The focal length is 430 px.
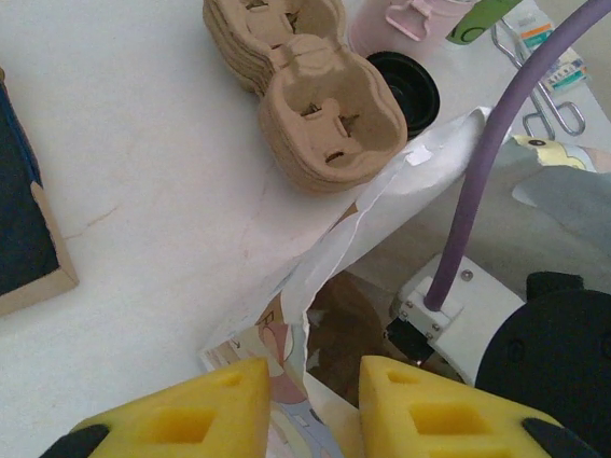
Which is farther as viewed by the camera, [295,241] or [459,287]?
[295,241]

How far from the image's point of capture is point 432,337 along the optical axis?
0.181 m

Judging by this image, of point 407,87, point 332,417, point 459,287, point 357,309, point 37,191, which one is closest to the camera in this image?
point 332,417

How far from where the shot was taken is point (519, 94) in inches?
5.15

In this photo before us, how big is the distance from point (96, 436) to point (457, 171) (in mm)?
126

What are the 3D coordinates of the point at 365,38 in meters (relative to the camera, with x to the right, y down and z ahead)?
(0.063, -0.198, 0.436)

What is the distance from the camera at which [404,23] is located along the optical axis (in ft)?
1.283

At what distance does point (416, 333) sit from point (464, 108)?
383 millimetres

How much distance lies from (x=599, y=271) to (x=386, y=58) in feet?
0.992

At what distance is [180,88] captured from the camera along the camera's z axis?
379 mm

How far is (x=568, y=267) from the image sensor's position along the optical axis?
19.4 cm

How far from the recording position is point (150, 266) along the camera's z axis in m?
0.327

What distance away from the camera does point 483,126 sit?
14.6cm

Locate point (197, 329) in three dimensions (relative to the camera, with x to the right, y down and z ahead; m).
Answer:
(-0.082, 0.077, 0.325)

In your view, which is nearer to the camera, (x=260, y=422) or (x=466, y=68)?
(x=260, y=422)

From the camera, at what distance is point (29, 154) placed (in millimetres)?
302

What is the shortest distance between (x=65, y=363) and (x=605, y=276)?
1.057 ft
